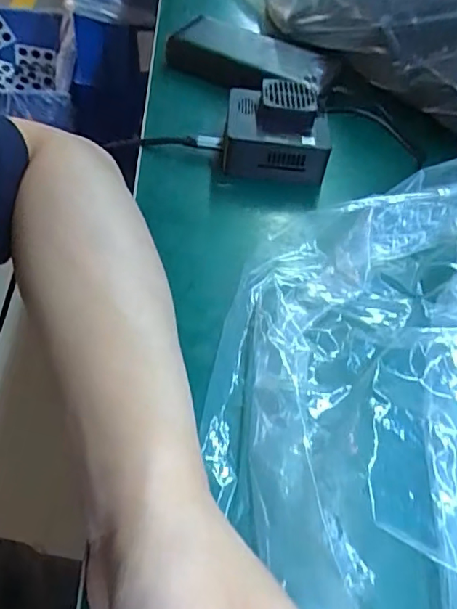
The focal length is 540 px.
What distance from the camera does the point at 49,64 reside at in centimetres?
175.0

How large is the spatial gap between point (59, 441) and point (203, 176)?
1.683 ft

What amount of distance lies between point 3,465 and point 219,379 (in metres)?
0.608

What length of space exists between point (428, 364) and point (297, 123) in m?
0.208

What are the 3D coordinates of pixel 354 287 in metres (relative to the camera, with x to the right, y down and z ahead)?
(0.075, -0.010, 0.319)

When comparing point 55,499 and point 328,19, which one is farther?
point 55,499

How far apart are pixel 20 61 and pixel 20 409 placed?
1.480 m

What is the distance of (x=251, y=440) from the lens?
0.267 metres

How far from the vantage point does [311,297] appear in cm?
32.0

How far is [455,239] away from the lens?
0.354 m

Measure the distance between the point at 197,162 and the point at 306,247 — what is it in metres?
0.122

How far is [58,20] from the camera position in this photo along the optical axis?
1742 mm

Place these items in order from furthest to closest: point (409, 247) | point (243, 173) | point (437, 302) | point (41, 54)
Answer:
point (41, 54)
point (243, 173)
point (409, 247)
point (437, 302)

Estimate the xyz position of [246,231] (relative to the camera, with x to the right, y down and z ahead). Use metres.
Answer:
(0.012, -0.049, 0.360)

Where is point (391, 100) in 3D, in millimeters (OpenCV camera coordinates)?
(146, -184, 480)

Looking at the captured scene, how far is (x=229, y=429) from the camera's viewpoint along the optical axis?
0.892 feet

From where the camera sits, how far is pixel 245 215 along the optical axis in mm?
377

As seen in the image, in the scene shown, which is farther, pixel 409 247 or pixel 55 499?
pixel 55 499

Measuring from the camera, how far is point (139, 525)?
6.49 inches

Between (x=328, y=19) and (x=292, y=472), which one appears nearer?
(x=292, y=472)

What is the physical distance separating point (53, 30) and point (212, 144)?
1.592 metres

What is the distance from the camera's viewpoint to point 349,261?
1.158 ft

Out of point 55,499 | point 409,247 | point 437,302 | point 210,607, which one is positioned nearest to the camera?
point 210,607
